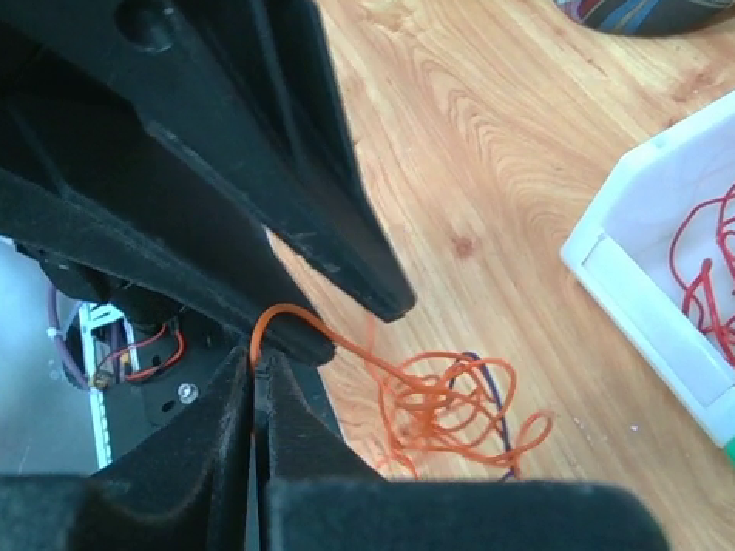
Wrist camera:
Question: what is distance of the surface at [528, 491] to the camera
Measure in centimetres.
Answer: 3.5cm

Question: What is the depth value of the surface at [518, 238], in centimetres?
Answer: 41.7cm

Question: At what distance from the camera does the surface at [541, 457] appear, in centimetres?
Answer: 35.0cm

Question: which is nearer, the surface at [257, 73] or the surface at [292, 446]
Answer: The surface at [292, 446]

